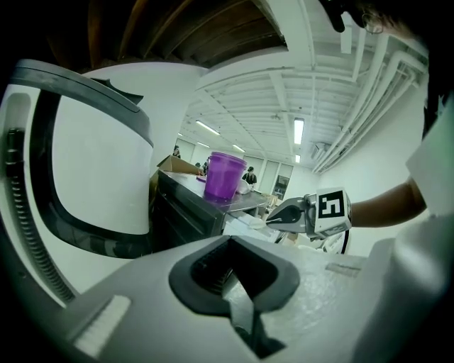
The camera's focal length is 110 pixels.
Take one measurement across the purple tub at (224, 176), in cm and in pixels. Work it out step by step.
Real size ≈ 13.2 cm
Edges: (207, 174), (239, 179)
Size in the image = √((239 - 207)² + (179 - 174)²) = 32 px
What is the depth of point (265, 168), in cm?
463.0
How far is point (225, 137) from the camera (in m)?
4.33
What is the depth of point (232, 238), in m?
0.10
